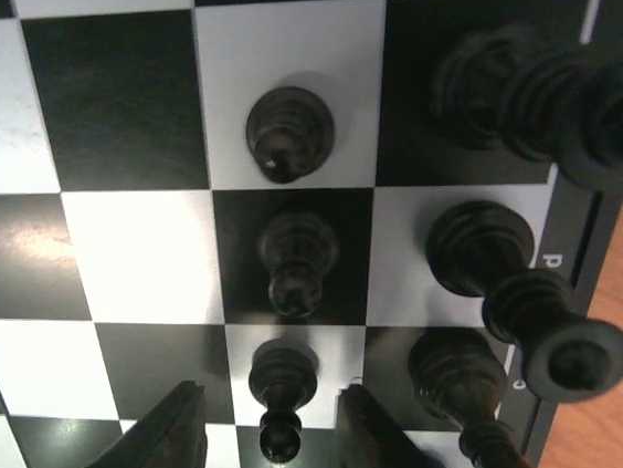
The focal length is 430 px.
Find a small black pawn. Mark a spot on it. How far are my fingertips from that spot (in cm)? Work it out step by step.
Where the fingertips would meet: at (274, 407), depth ≈ 9.5 cm
Small black pawn: at (283, 375), depth ≈ 9.5 cm
Ahead = object depth − fingertip depth = 9.5 − 9.5 = 0.0 cm
Right of the fingertips ≈ 0.2 cm
Down from the fingertips ≈ -0.7 cm
Distance = √(ahead² + right² + down²) = √(0.0² + 0.2² + (-0.7)²) = 0.7 cm
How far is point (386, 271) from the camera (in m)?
0.090
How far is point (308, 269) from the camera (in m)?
0.070
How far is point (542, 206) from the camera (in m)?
0.081
